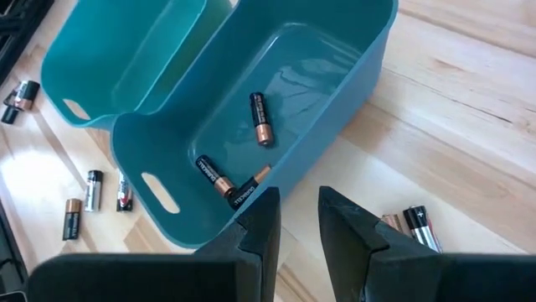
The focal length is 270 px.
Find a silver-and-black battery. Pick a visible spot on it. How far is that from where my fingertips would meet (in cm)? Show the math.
Where the fingertips would meet: pixel (296, 199), depth ≈ 10.9 cm
Silver-and-black battery: pixel (92, 202), depth ≈ 31.5 cm
Forward = object depth - fingertip depth = 31.5 - 10.9 = 20.6 cm
Right of the fingertips ≈ -21.8 cm
Down from the fingertips ≈ 3.9 cm
Distance = √(forward² + right² + down²) = √(20.6² + (-21.8)² + 3.9²) = 30.2 cm
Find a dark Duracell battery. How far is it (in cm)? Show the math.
Position in the image: (261, 122)
Edges: (254, 92), (267, 145)
Span in the image = √((267 - 254)² + (145 - 92)²) = 55 px
Real span ≈ 5.1 cm
Distance from the camera = focal length × real span / span in the image = 270 × 5.1 / 55 = 25.0 cm
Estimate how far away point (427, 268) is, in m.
0.042
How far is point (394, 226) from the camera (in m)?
0.181
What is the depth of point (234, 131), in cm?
26.0
